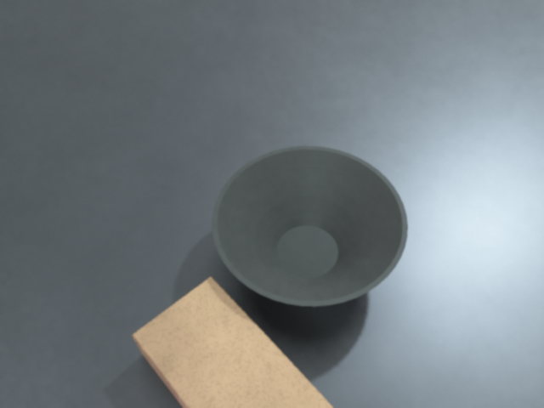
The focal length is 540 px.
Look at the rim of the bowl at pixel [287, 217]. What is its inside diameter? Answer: about 12.9 centimetres
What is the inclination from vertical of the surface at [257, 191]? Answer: about 43°
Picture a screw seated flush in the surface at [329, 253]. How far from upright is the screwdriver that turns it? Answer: about 0°
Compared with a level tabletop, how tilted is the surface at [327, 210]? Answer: about 47°
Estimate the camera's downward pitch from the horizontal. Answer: about 53°
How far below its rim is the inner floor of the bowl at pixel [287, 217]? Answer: about 4.4 centimetres
